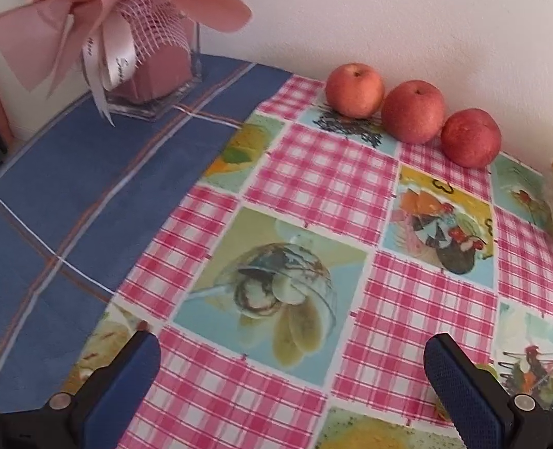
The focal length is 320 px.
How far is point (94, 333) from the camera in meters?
0.20

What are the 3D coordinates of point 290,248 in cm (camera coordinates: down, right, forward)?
(1.9, 1.1, 25.0)

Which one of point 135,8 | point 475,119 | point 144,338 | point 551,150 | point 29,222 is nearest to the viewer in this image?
point 144,338

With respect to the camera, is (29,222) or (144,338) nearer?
(144,338)

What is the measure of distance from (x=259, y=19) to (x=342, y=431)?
0.49m

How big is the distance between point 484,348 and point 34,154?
52.4 centimetres

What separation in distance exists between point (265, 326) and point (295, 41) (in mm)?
384

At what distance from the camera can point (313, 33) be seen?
38.2cm

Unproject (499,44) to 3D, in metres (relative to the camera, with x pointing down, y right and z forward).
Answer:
(-0.232, 0.274, 0.276)

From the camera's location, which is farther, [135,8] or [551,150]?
[551,150]

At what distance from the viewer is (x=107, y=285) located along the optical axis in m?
0.22

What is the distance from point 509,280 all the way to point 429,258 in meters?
0.09

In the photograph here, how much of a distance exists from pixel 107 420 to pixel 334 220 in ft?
0.75

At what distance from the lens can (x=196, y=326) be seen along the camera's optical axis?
208mm

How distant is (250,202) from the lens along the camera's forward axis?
275 millimetres

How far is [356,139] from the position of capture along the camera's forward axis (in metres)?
0.34

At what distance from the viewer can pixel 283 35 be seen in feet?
1.31

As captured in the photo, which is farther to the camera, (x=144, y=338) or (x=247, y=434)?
(x=247, y=434)

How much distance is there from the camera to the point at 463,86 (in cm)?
33.9

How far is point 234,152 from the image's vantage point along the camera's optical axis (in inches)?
12.24

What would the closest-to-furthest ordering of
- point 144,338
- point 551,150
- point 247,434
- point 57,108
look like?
point 144,338
point 247,434
point 551,150
point 57,108

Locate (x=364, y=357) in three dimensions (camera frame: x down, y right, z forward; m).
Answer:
(0.093, 0.061, 0.201)

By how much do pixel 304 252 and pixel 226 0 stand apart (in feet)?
0.70
